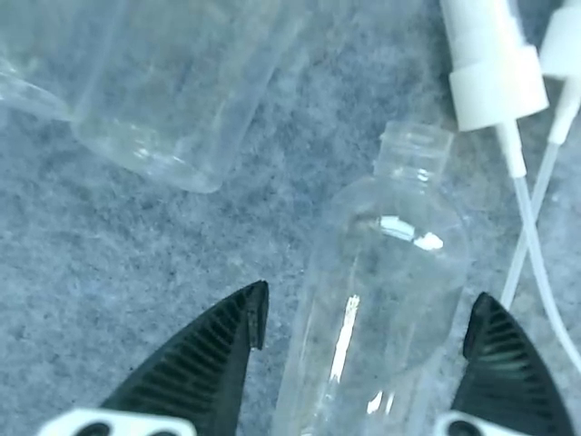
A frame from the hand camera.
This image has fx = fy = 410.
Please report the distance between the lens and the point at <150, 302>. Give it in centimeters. 14.1
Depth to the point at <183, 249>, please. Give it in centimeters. 13.7
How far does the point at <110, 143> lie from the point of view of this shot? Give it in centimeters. 13.4
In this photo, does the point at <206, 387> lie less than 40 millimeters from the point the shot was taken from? Nope.
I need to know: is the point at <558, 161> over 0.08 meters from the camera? Yep.
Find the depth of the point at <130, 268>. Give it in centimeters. 14.0
